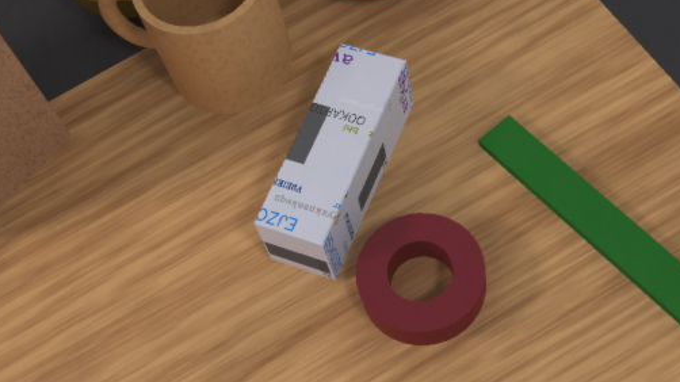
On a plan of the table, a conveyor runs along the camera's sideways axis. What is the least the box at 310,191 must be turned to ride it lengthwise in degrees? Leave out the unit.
67
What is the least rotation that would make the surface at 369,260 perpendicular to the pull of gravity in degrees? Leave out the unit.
0
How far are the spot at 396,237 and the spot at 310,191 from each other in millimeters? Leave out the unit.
49
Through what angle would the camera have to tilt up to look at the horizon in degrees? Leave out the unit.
61
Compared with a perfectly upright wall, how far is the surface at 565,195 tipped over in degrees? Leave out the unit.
90
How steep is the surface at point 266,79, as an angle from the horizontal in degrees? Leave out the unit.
89
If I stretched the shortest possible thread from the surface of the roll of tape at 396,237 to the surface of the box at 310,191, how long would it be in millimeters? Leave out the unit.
11
